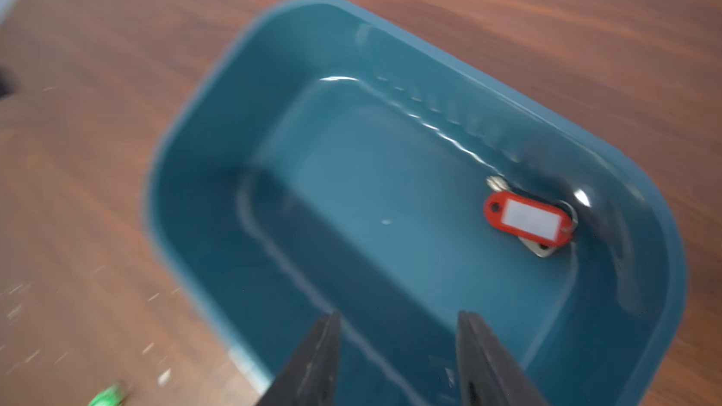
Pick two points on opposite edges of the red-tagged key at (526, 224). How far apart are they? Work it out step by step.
Physical size ≈ 2.1 cm
Edge pixels: (523, 237), (534, 200)
Size in the image = √((534 - 523)² + (237 - 200)²) = 39 px
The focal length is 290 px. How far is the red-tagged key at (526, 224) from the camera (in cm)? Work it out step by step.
Depth = focal length × physical size / size in the image = 290 × 2.1 / 39 = 15.6 cm
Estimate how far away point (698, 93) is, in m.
0.186
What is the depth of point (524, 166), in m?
0.176
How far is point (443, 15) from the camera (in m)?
0.238
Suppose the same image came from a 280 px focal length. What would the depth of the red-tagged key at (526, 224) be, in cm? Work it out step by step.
Depth = focal length × physical size / size in the image = 280 × 2.1 / 39 = 15.1 cm
